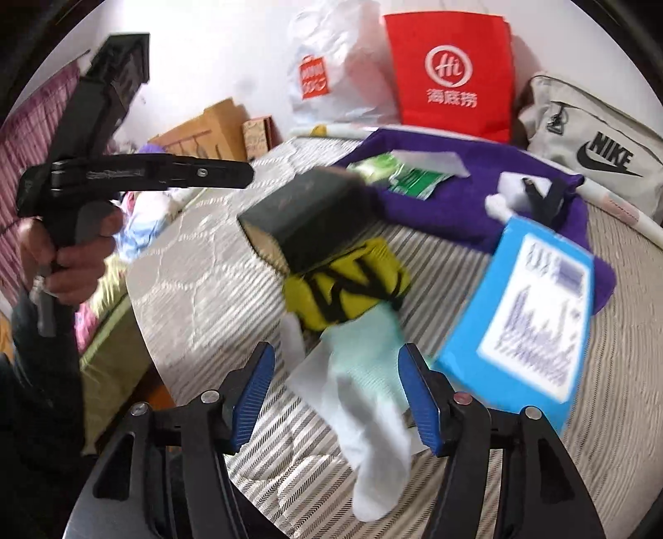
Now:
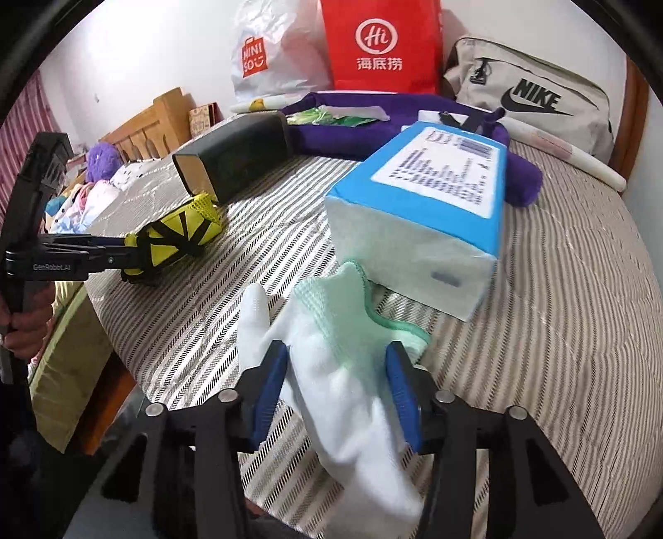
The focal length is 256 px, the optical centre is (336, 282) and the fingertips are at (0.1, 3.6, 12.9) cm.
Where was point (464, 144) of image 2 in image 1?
[561, 273]
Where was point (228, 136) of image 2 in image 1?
[304, 210]
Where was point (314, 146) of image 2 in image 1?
[395, 217]
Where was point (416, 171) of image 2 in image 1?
[519, 336]
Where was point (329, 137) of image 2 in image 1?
[411, 210]
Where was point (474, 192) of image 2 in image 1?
[563, 364]
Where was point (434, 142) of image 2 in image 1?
[534, 271]
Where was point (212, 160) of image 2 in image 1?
[287, 239]
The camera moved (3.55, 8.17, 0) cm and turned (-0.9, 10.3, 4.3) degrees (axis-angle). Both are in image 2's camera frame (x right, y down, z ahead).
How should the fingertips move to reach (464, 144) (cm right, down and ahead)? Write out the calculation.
In image 1: (561, 273)
Lens distortion: too large to triangulate
Depth ≈ 15.2 cm
Right of the camera ≈ 9.5 cm
Down from the camera ≈ -10.1 cm
From the fingertips = (right, down, depth) − fingertips = (9.5, -10.1, 15.2) − (0.1, 3.6, 12.9) = (9.4, -13.7, 2.3) cm
Is that point where the fingertips would close? no
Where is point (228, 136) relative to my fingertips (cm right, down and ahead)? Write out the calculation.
In image 1: (304, 210)
Lens distortion: too large to triangulate
Depth ≈ 21.1 cm
Right of the camera ≈ -10.9 cm
Down from the camera ≈ -14.7 cm
From the fingertips = (right, down, depth) − fingertips = (-10.9, -14.7, 21.1) − (0.1, 3.6, 12.9) = (-11.0, -18.3, 8.2) cm
Is that point where the fingertips would close? no
